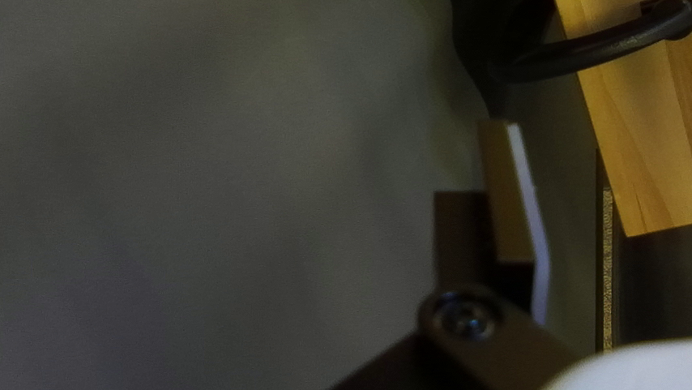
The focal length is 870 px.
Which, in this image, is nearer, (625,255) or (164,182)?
(164,182)

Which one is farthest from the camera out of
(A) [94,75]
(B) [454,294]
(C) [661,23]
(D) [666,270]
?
(D) [666,270]

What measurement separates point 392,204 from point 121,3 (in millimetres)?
195

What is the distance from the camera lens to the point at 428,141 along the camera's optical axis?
532 millimetres

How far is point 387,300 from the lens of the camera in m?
0.46

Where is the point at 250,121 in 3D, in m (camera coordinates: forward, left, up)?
(0.399, 0.043, 0.034)

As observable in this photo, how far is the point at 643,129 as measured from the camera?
21.47 inches

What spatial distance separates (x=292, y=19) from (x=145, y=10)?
0.10 meters

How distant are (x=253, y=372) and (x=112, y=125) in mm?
117

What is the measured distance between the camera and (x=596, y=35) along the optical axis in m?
0.49

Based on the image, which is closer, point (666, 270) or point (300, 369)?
point (300, 369)

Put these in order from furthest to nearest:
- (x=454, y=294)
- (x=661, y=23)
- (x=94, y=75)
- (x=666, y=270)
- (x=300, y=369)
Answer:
(x=666, y=270)
(x=661, y=23)
(x=300, y=369)
(x=94, y=75)
(x=454, y=294)

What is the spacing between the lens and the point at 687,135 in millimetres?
539

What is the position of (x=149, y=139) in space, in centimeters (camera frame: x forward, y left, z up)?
(34.6, 7.6, 2.2)

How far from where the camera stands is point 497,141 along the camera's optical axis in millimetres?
131

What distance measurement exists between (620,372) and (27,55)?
27.3 centimetres

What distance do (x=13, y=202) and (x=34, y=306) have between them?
3.4 centimetres

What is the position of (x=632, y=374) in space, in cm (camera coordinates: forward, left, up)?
(7.6, -2.5, -1.6)

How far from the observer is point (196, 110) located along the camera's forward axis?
37.0 centimetres

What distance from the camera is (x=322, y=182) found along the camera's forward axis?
1.429 ft

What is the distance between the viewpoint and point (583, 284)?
60.3 centimetres

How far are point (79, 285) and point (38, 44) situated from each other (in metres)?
0.09
